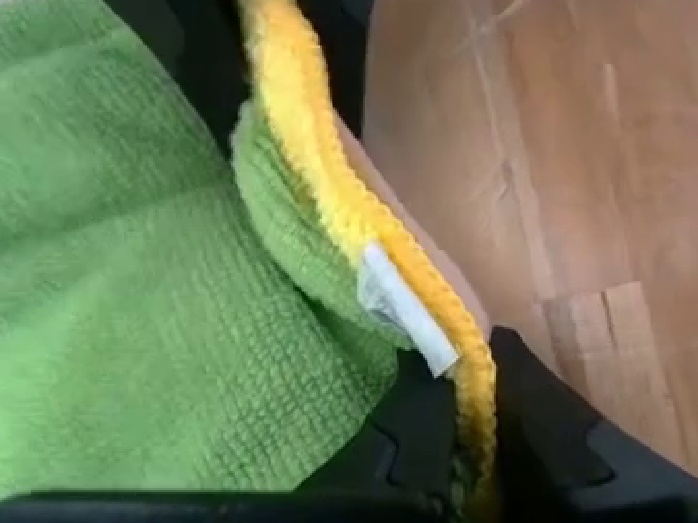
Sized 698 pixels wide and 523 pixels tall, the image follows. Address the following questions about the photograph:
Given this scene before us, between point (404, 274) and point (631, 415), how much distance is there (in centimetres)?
4.7

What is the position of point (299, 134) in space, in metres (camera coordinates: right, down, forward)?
(-0.008, -0.021, 0.105)

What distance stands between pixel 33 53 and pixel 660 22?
0.14 metres

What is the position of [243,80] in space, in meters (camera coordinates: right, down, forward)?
(-0.019, -0.033, 0.116)

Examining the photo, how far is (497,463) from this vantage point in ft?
0.27

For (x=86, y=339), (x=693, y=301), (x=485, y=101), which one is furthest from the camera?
(x=86, y=339)

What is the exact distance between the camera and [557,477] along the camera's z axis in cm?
6.1

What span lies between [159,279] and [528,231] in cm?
7.7

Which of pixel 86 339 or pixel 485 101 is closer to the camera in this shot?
pixel 485 101

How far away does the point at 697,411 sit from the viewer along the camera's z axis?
0.323 ft

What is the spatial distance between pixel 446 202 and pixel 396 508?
0.304 ft

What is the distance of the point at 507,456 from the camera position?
0.08 meters

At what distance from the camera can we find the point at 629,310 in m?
0.10

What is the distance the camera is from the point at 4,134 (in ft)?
0.50

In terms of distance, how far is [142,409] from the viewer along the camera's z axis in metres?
0.13

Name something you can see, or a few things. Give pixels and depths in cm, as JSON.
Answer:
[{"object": "small white tag", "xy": [408, 305], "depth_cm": 9.2}]

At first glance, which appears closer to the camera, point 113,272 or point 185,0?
point 185,0

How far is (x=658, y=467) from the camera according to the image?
0.199 feet
